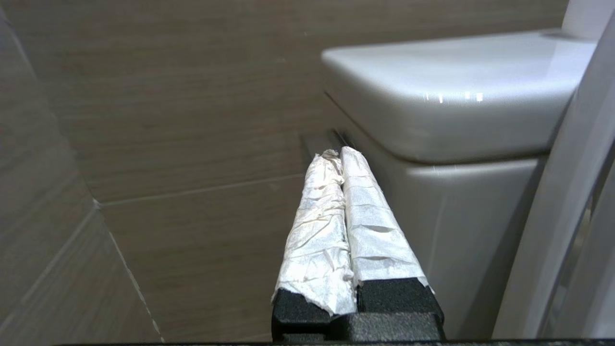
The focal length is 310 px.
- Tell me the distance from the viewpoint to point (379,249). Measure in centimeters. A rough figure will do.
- Looks like 9 cm.
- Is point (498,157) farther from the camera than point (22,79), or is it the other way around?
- Point (22,79) is further away.
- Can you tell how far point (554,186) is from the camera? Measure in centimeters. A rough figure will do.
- Close to 12 cm.
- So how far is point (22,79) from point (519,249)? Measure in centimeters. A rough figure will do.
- They're about 42 cm apart.
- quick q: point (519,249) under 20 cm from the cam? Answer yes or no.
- Yes.
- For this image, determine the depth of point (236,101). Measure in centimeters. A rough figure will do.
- About 36 cm.
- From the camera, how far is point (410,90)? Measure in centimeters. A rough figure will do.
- It's about 13 cm away.
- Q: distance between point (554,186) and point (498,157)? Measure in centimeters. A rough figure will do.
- Best guess: 2 cm.
